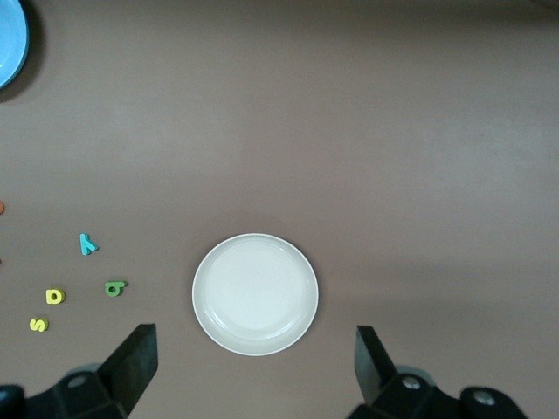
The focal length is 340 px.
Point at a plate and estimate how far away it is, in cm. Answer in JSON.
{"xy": [255, 288], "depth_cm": 54.9}
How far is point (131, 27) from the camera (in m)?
0.523
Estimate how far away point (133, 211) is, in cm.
54.6
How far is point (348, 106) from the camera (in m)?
0.530
